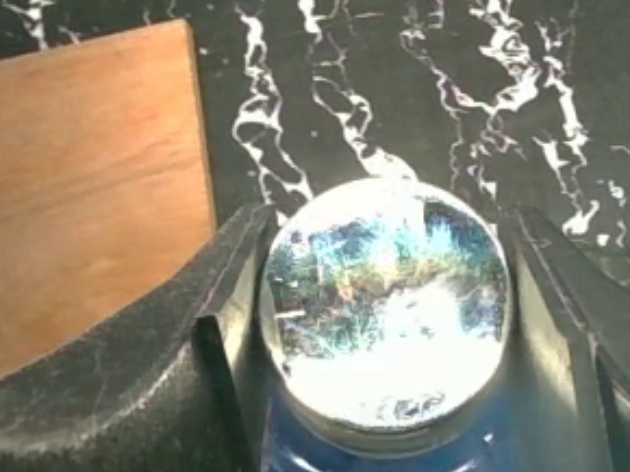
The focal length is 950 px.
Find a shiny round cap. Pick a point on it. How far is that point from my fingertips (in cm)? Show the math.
Where the fingertips would meet: at (353, 215), depth ≈ 14.9 cm
Shiny round cap: at (385, 283), depth ≈ 11.7 cm
Forward = object depth − fingertip depth = 11.7 − 14.9 = -3.2 cm
Right of the fingertips ≈ 0.6 cm
Down from the fingertips ≈ 0.5 cm
Straight-line distance = √(forward² + right² + down²) = √((-3.2)² + 0.6² + 0.5²) = 3.3 cm
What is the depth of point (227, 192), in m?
0.496
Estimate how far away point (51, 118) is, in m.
0.511
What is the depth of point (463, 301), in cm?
11.6
